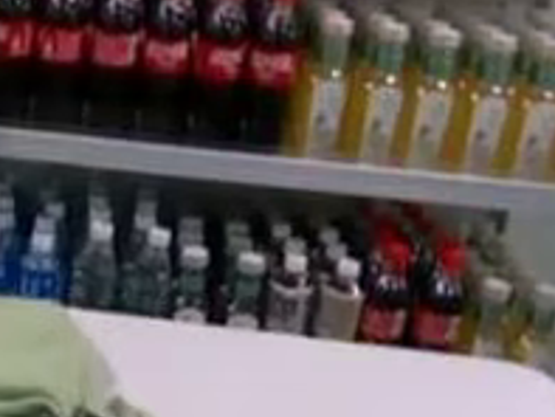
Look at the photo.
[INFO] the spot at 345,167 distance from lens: 1.32 meters
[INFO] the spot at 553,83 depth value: 1.38 meters
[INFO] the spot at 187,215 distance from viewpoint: 1.47 meters
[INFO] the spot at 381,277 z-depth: 1.39 meters
